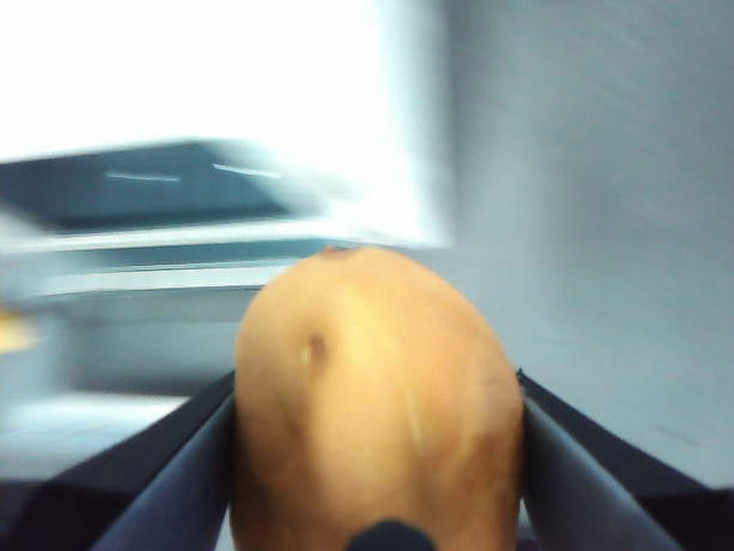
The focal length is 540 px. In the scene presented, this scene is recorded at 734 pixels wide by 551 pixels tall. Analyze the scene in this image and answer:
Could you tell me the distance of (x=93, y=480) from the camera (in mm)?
79

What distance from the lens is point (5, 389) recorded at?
0.523 m

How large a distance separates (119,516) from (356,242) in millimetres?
347

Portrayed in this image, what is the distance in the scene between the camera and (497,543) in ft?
0.303

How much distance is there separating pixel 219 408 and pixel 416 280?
0.148 feet

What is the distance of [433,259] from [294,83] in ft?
0.698

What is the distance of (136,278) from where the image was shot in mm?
506

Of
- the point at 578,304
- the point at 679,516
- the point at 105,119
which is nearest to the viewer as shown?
the point at 679,516

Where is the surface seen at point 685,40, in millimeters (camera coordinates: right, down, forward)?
(246, -182, 414)

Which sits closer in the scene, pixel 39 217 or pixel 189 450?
pixel 189 450

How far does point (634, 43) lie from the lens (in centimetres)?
42.5

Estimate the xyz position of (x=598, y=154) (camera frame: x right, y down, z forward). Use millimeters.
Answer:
(178, -93, 412)

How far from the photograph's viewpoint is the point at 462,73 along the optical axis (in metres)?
0.462

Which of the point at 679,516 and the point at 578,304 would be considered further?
the point at 578,304

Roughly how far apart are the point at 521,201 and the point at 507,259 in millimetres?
48

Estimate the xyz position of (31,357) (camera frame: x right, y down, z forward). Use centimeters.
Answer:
(-31.4, 7.8, 52.2)

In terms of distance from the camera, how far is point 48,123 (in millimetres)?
293

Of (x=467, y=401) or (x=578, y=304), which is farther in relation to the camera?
(x=578, y=304)

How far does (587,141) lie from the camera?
417 mm

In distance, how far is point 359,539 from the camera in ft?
0.239

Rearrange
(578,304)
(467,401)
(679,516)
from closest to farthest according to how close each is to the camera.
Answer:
1. (679,516)
2. (467,401)
3. (578,304)

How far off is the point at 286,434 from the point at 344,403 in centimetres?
1.2

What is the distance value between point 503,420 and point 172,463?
2.24 inches
